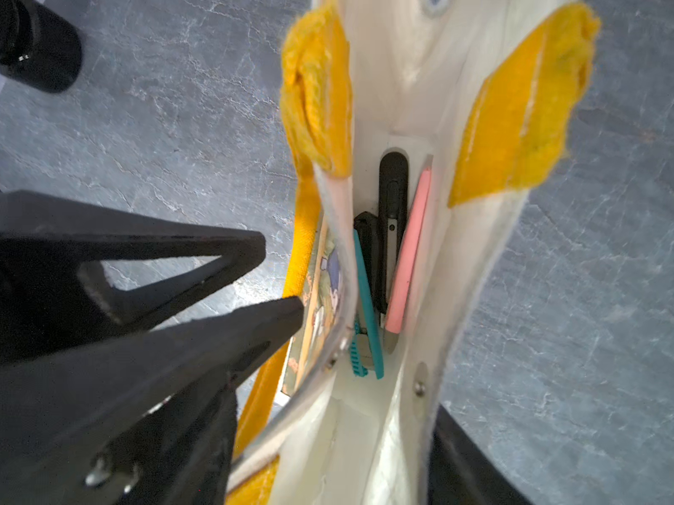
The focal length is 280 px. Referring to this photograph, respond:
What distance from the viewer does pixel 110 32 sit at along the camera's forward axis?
0.320 m

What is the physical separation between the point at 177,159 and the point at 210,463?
332mm

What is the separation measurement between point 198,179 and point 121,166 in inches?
4.21

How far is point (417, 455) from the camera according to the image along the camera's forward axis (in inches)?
2.96

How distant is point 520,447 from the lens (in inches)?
11.22

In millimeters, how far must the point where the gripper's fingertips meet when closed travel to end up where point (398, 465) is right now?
102

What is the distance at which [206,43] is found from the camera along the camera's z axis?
0.305 meters

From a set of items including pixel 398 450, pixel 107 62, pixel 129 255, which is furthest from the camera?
pixel 107 62

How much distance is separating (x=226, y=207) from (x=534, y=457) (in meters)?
0.387

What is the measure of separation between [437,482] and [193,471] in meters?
0.054

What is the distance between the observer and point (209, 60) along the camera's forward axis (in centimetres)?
30.5

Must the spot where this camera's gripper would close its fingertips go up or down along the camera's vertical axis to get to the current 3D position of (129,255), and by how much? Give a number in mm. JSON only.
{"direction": "up", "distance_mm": 48}

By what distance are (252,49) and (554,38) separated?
12.48 inches

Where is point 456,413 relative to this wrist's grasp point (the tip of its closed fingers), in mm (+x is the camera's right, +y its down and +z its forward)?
(123, 99, 195)

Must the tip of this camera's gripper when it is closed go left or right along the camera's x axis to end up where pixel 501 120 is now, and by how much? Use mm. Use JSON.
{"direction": "right", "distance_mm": 46}

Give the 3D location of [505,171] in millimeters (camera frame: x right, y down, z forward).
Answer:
(40, -18, 70)

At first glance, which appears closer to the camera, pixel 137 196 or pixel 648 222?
pixel 648 222

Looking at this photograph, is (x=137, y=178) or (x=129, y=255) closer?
(x=129, y=255)

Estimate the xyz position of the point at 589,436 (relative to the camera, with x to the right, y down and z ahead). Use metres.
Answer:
(0.228, 0.156, 0.277)

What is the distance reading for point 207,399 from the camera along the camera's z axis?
0.245 ft

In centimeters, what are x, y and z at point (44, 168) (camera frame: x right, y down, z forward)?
(-38.5, -10.2, 34.5)

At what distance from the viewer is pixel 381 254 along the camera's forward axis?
0.908ft

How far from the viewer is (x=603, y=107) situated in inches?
10.20

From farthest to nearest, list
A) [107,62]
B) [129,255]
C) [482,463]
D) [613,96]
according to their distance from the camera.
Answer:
[107,62] → [613,96] → [129,255] → [482,463]

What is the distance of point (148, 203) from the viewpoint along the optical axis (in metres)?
0.326

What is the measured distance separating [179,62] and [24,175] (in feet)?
0.867

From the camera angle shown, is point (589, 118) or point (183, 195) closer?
point (589, 118)
